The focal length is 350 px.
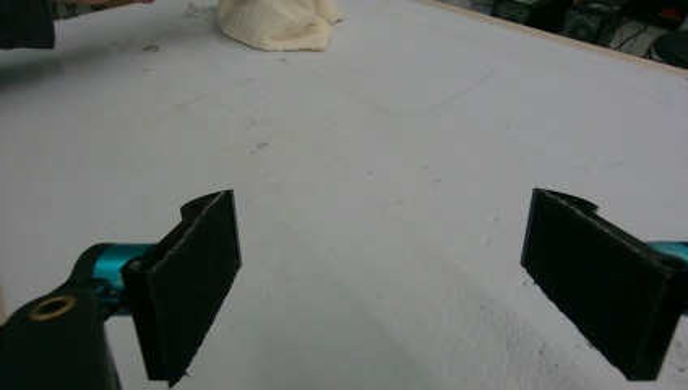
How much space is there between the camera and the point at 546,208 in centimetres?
9.0

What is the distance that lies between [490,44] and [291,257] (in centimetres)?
33.5

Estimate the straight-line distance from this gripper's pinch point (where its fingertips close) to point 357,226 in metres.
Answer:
0.088

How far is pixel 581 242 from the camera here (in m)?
0.079

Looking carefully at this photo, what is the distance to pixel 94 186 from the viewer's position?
228 millimetres

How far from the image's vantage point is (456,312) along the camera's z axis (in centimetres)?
16.2

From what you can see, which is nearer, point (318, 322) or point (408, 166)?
point (318, 322)

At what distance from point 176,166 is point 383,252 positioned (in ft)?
0.507

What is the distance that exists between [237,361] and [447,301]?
0.319 feet

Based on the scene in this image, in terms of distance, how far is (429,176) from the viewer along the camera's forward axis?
22.9 cm

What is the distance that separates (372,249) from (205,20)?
0.413m

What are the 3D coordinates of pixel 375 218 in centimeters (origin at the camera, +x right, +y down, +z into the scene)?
(1.8, 1.4, 20.4)

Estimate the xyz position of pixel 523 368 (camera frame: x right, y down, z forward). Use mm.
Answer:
(74, 71, 144)

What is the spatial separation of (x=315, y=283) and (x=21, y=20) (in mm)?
332

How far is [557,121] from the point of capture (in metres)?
0.274

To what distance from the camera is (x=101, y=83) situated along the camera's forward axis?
33.2 cm

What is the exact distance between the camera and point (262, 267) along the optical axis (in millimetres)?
181

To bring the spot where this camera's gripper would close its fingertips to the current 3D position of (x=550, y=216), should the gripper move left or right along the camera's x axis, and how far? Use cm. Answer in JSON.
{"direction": "right", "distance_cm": 4.3}

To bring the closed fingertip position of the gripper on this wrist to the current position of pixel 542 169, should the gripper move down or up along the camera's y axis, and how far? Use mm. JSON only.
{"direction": "up", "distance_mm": 23}

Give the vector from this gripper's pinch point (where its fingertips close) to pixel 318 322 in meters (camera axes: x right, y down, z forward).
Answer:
(-0.020, 0.051, 0.047)

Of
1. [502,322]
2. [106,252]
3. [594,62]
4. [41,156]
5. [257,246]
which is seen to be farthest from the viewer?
[594,62]

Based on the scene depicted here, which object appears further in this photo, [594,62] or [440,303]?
[594,62]

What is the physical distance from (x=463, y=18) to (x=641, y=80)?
8.25 inches

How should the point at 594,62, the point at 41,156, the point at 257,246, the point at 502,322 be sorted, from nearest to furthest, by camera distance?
the point at 502,322
the point at 257,246
the point at 41,156
the point at 594,62

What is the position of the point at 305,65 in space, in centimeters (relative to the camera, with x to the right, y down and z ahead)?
(-3.7, -12.8, 35.1)

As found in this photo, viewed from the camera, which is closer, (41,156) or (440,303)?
(440,303)

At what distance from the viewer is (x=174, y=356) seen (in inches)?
2.71
